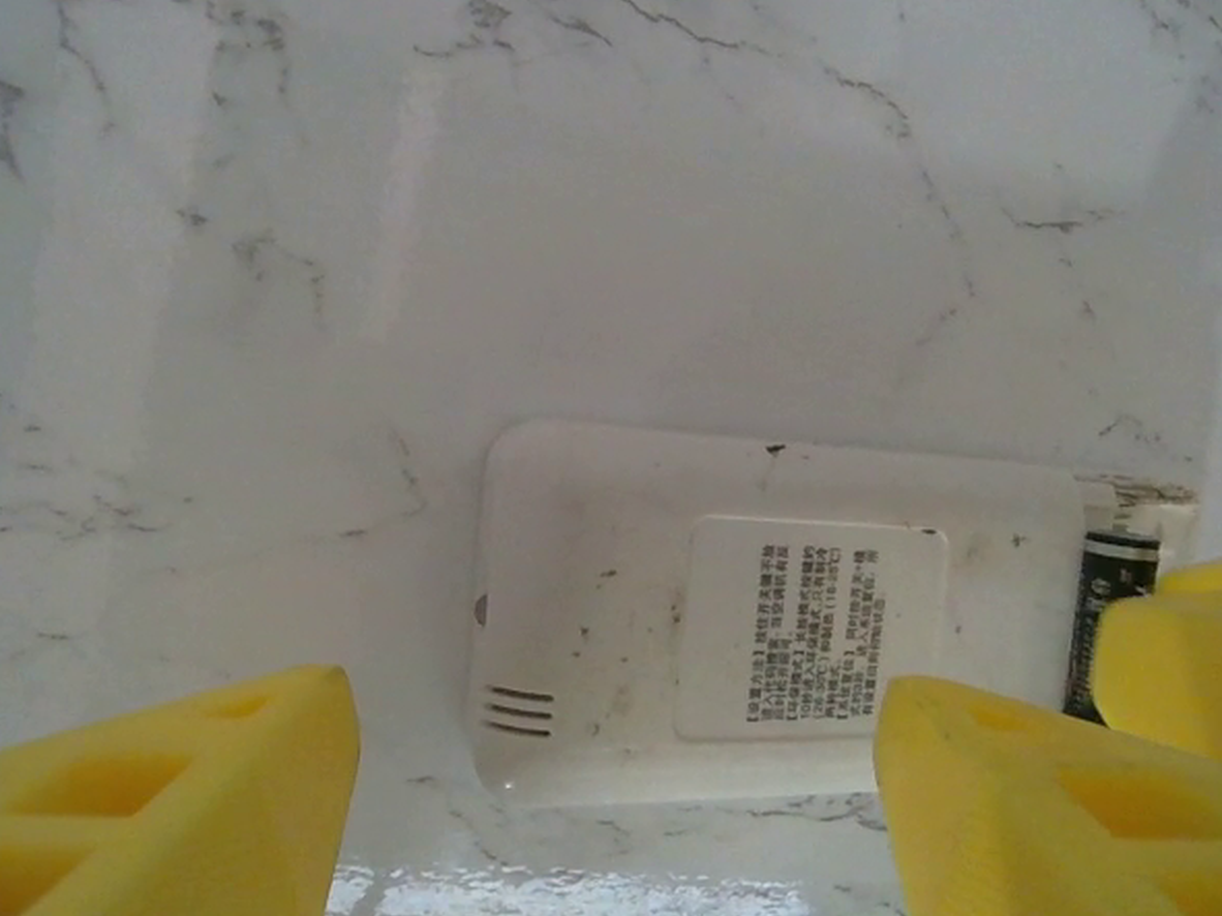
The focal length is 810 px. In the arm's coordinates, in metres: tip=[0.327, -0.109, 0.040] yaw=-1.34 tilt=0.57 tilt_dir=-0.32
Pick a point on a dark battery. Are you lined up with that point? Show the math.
Dark battery: at (1121, 559)
Spot straight below the gripper: (590, 682)
Error right in the picture ≈ 0.091 m
Error up in the picture ≈ 0.012 m
Picture right, in the arm's axes = (cos(yaw), sin(yaw)) = (cos(-1.34), sin(-1.34)) = (0.229, -0.973)
Picture up, in the arm's axes = (-sin(yaw), cos(yaw)) = (0.973, 0.229)
Move = error right · picture right + error up · picture up = 0.091 · (0.229, -0.973) + 0.012 · (0.973, 0.229) = (0.033, -0.086) m
Target = tip + move = (0.327, -0.109) + (0.033, -0.086) = (0.360, -0.195) m
Length of the move = √(0.033² + (-0.086)²) = 0.092 m
Lined up (within 0.02 m)? 0.092 ≥ 0.02, so no
